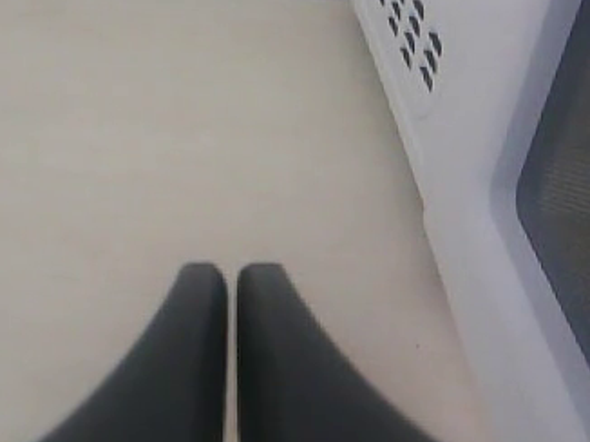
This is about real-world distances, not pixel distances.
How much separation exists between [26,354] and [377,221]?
0.189 metres

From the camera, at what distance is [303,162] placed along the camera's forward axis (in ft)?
1.628

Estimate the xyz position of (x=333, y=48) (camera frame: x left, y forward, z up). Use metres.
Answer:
(-0.027, 0.614, 0.120)

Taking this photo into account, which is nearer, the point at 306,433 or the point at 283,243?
the point at 306,433

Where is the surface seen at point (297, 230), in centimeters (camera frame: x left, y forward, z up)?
(-0.1, 44.7, -0.5)

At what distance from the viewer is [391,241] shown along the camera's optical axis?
1.481ft

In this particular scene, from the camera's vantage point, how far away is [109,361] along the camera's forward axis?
1.193 ft

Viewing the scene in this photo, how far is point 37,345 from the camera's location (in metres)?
0.365

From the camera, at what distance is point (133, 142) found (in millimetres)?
489

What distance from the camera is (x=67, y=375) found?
0.356 metres

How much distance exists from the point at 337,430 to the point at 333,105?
0.482 meters

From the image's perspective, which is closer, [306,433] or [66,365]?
[306,433]

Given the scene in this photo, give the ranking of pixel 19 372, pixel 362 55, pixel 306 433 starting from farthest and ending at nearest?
pixel 362 55
pixel 19 372
pixel 306 433

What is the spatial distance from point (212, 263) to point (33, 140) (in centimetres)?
13.7

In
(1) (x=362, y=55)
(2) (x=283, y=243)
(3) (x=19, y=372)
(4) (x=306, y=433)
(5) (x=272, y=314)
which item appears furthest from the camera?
(1) (x=362, y=55)

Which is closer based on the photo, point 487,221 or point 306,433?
point 306,433

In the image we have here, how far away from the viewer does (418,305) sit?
41.9 centimetres

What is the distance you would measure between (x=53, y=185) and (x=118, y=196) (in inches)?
1.34

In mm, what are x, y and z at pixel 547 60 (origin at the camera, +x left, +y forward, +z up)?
(-100, 358, 64)

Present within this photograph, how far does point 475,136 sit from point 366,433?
337 mm

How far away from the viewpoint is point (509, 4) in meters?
0.363

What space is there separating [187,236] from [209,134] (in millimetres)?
92

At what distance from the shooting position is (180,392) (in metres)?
0.082
